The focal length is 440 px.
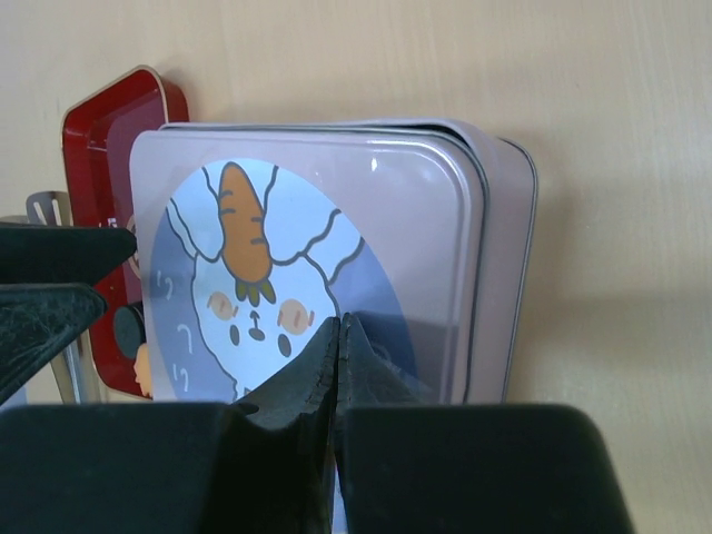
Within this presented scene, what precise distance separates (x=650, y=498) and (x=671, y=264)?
8.7 centimetres

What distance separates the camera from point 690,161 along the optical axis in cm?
14.1

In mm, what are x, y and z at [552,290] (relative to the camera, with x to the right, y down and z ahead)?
(76, 8, 171)

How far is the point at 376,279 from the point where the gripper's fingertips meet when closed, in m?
0.023

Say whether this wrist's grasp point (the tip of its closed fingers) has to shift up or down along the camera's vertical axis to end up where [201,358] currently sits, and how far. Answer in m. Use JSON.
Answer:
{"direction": "down", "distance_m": 0.022}

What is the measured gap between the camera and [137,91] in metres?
0.317

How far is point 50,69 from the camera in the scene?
0.397 metres

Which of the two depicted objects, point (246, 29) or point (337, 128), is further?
point (246, 29)

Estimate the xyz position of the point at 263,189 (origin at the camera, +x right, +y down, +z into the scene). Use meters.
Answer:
(-0.035, -0.029, 0.160)

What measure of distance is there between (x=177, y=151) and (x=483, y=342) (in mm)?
148

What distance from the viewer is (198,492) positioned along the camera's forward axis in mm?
30

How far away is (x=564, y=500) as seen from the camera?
0.030m

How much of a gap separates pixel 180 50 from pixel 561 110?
243mm

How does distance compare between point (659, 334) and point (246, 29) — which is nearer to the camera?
point (659, 334)

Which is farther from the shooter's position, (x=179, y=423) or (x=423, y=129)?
(x=423, y=129)

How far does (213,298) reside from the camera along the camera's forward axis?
192 mm

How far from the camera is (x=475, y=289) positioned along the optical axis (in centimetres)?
12.6

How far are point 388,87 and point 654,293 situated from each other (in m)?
0.137

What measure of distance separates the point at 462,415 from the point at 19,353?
0.524 feet

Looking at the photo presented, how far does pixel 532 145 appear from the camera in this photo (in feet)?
0.553

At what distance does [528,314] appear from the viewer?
0.177 m

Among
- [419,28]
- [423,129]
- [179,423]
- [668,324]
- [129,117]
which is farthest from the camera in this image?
[129,117]

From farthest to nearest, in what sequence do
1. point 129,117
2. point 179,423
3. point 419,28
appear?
point 129,117 → point 419,28 → point 179,423

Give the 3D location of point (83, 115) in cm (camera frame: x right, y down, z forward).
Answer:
(-22.4, -12.7, 35.6)

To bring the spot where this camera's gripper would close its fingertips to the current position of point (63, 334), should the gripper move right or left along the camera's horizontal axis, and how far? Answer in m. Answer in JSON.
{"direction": "left", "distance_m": 0.092}

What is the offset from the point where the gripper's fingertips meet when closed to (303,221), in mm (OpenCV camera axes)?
(-14, -36, 2)

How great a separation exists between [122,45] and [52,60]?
123 millimetres
